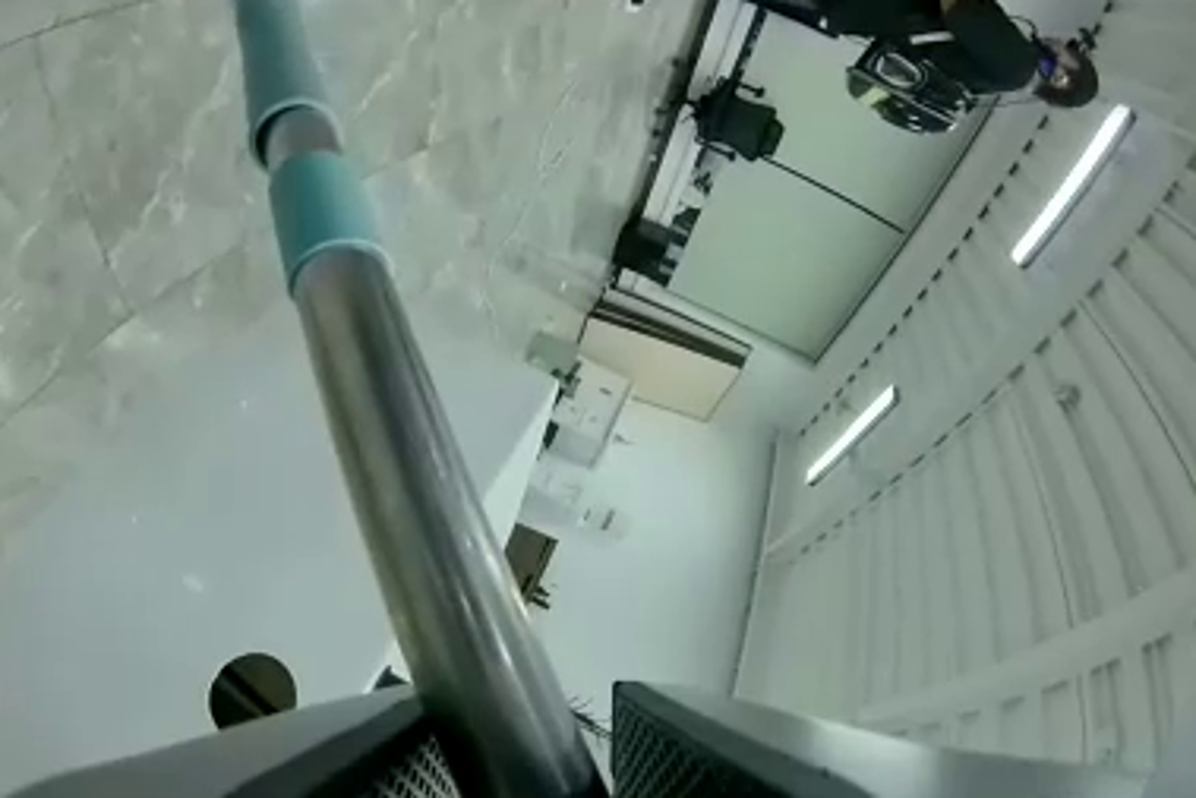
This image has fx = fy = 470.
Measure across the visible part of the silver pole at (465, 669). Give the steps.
Physical size ≈ 2.2 cm
Opposite edges: (422, 689), (534, 639)
Size in pixels = √((534 - 422)² + (689 - 639)²) = 123 px
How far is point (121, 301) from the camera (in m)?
0.535
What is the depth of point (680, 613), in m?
4.182
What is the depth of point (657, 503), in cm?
478.3
